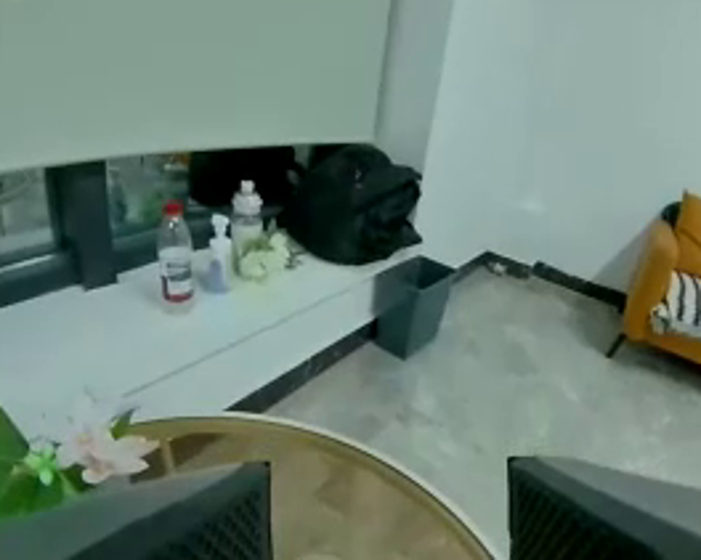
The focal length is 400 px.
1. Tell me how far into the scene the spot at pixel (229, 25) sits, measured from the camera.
0.792 metres
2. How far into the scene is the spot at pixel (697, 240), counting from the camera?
1.404 metres
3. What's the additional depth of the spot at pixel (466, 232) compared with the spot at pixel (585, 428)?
0.666 metres
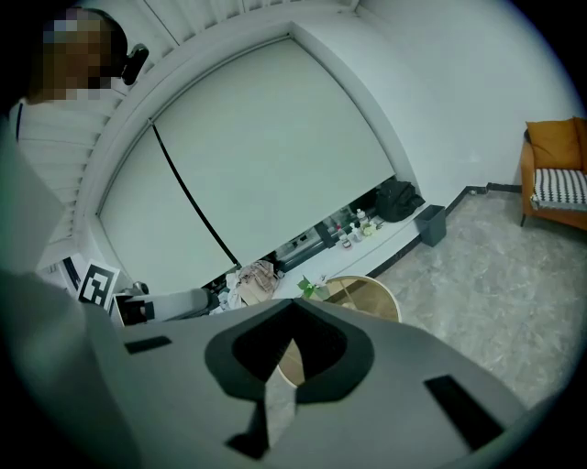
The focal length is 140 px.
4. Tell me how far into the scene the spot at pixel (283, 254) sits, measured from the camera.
1.549 metres
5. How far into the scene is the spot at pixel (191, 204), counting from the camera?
1.074 metres
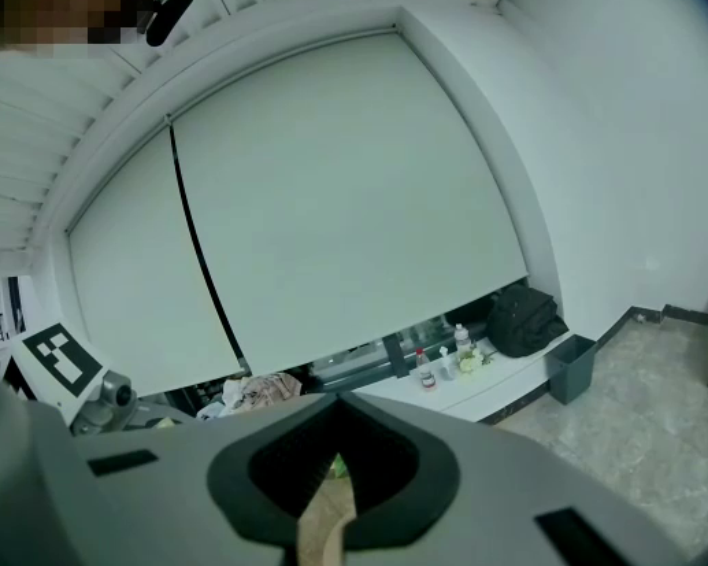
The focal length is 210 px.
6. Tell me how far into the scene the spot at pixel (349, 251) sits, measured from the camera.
1.021 metres
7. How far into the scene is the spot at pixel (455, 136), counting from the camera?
0.999 metres
